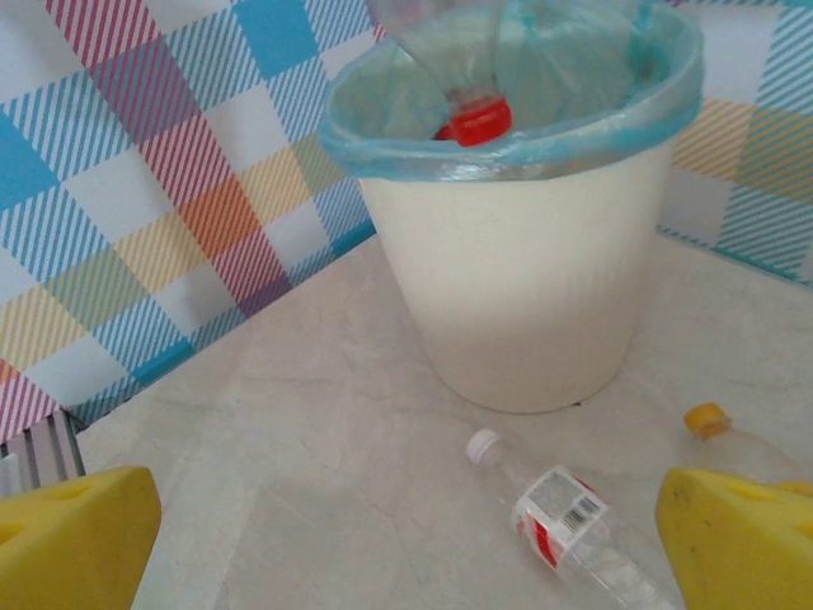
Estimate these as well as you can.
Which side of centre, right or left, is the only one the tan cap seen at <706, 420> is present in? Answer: right
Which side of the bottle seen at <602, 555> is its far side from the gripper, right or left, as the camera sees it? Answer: right
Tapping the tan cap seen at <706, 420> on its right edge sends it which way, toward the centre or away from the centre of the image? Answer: toward the centre
